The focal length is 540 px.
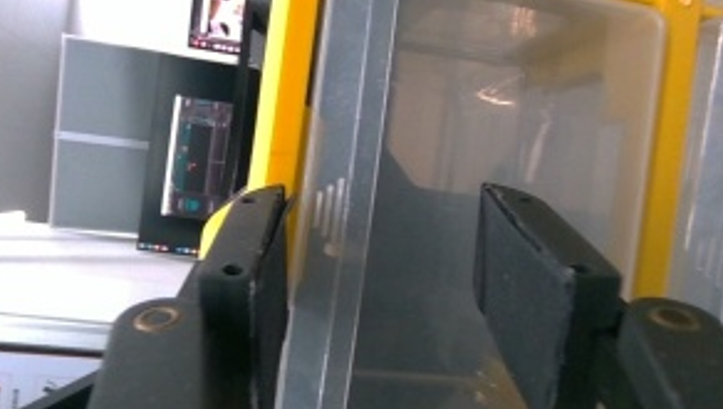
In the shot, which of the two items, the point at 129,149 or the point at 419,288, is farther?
the point at 129,149

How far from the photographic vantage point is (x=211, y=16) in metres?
1.578

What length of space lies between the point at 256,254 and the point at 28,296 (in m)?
1.339

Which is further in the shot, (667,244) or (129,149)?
(129,149)

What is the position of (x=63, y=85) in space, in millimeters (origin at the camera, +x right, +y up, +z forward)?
(-1025, 408, 1765)

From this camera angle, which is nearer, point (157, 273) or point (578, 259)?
point (578, 259)

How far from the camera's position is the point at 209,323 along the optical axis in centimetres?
7.1

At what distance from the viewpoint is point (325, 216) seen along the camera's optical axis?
97 mm

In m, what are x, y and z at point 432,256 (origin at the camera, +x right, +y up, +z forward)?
(0.015, -0.011, 0.115)

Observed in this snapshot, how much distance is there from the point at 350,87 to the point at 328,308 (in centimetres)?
4.5

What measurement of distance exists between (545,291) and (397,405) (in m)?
0.057

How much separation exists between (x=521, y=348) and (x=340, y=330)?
0.030 metres

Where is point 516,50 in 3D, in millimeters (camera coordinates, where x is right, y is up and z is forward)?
(34, 34, 121)

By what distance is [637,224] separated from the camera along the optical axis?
13.2cm

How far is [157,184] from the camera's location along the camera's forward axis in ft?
5.325

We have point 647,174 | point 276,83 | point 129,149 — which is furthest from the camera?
point 129,149

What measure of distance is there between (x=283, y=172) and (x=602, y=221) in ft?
0.254

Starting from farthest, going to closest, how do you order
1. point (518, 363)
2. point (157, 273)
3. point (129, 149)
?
point (129, 149), point (157, 273), point (518, 363)

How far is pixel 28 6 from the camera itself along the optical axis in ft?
9.984

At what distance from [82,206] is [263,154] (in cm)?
195.2

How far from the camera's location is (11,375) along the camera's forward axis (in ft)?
3.777

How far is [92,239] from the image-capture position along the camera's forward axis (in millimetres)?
1790

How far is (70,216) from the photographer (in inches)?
71.25
